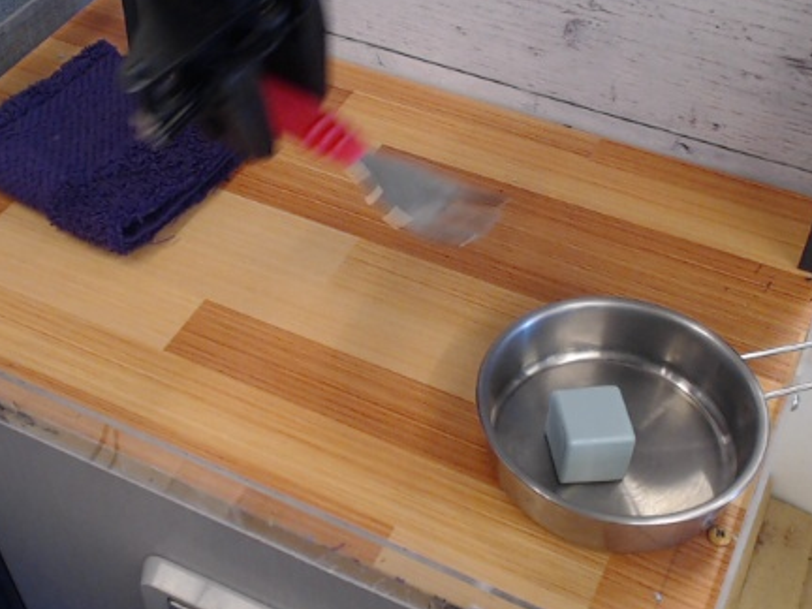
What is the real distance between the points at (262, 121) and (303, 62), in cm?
2.9
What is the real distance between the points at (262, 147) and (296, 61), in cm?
3.4
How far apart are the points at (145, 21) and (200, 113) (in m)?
0.05
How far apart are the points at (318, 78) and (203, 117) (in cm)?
4.3
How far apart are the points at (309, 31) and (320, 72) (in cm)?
2.3
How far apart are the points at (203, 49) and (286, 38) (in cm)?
4.7
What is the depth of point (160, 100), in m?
0.36
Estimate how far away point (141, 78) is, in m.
0.34
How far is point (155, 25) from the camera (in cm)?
35.1
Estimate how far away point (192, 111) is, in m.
0.36
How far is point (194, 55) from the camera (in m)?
0.36
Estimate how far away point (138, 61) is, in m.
0.34
